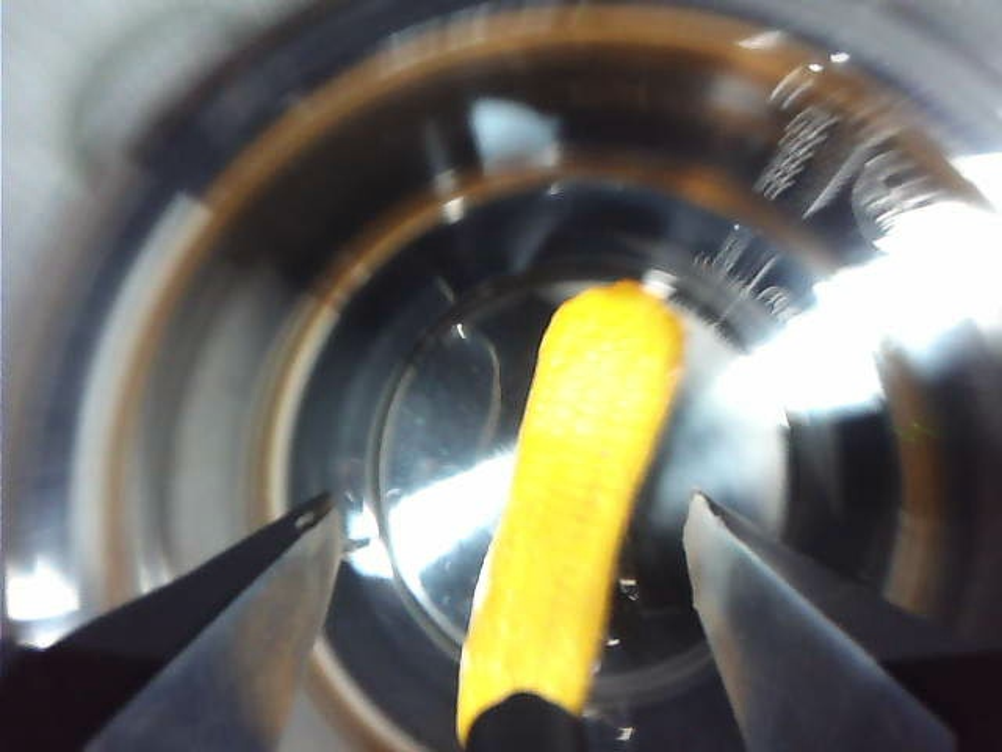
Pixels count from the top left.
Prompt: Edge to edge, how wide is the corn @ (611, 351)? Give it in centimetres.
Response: Something like 2.8 cm.

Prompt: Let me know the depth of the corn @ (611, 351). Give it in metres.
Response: 0.174 m.

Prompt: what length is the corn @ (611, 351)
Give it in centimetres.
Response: I'd guess 10.2 cm.

